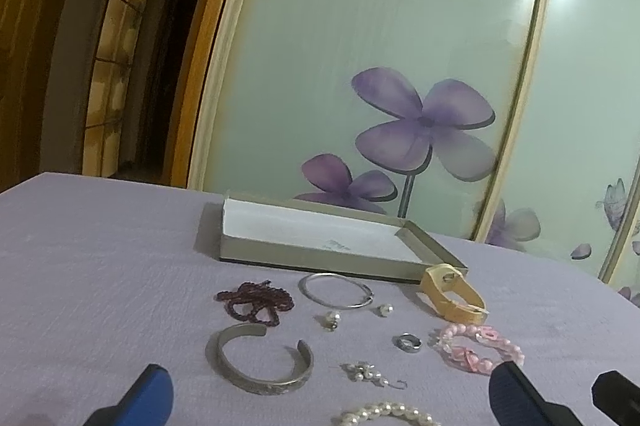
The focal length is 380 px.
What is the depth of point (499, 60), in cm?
90.0
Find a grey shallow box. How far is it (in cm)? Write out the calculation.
Position in the image: (271, 225)
Edges: (222, 225), (449, 253)
Span in the image = sqrt((449 - 222)**2 + (253 - 225)**2) = 229 px
Real span ~ 30.9 cm
Distance = focal length * real span / span in the image = 380 * 30.9 / 229 = 51.3 cm
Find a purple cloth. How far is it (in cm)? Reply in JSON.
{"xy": [23, 317], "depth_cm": 20.7}
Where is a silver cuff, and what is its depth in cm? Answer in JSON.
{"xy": [260, 387], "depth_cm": 22.6}
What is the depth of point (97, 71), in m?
2.09
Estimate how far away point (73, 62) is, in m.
1.65
